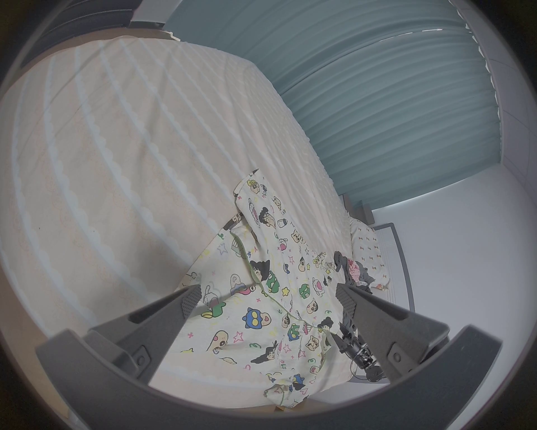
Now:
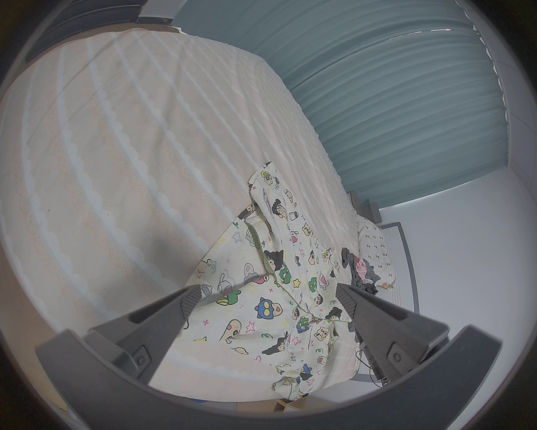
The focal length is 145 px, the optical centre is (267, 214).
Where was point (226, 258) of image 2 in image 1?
[211, 270]
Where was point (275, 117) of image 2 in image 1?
[263, 123]
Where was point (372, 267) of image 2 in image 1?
[365, 269]
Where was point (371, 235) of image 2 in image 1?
[364, 237]
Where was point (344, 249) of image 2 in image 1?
[336, 253]
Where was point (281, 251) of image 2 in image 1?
[267, 261]
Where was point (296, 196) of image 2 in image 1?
[285, 203]
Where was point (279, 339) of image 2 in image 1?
[268, 349]
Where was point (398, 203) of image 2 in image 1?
[390, 204]
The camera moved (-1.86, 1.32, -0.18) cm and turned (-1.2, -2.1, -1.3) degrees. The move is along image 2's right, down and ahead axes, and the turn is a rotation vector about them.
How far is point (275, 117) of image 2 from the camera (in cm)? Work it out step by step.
In image 1: (263, 123)
Lens distortion: too large to triangulate
Depth ≈ 52.5 cm
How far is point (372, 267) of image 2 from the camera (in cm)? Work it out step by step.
In image 1: (365, 269)
Lens distortion: too large to triangulate
Depth ≈ 90.8 cm
